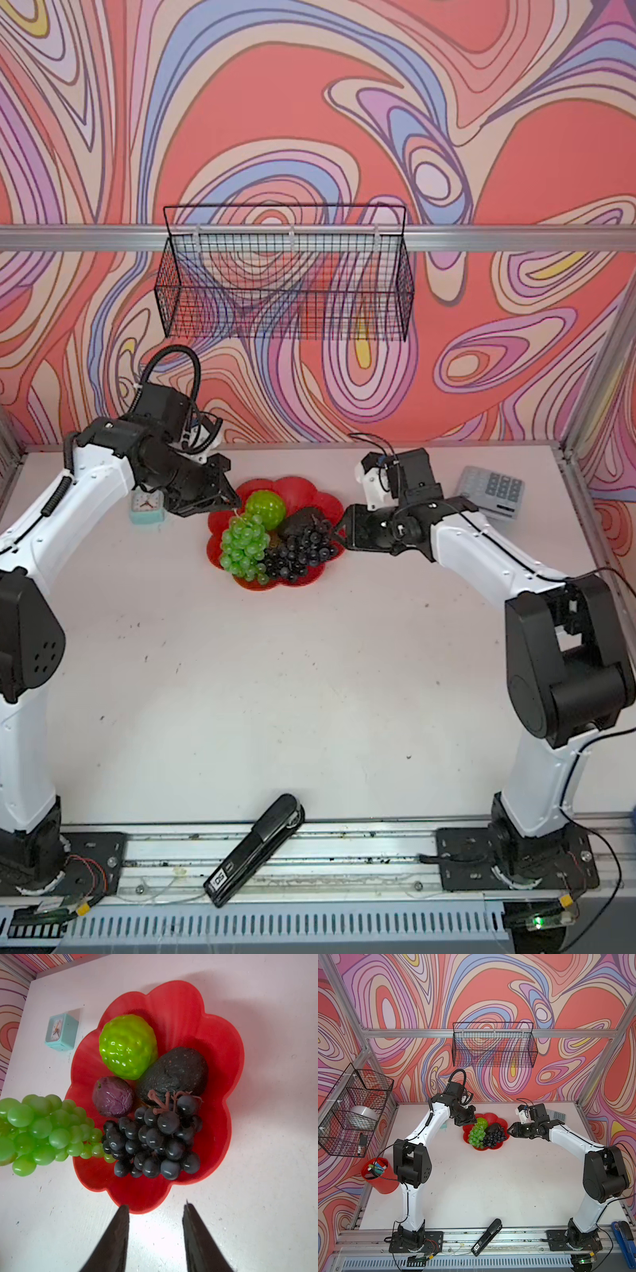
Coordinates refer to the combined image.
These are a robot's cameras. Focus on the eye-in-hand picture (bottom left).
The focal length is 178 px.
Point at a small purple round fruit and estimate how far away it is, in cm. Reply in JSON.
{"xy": [113, 1096], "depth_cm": 23.4}
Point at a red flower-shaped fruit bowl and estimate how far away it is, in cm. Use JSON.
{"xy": [222, 1064], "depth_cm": 18.3}
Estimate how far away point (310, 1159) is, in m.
0.16
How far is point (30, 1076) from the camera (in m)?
0.46
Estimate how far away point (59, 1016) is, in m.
0.38
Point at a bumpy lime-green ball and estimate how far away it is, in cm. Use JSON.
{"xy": [128, 1045], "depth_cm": 21.3}
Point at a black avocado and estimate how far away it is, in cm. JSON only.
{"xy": [173, 1071], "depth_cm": 19.0}
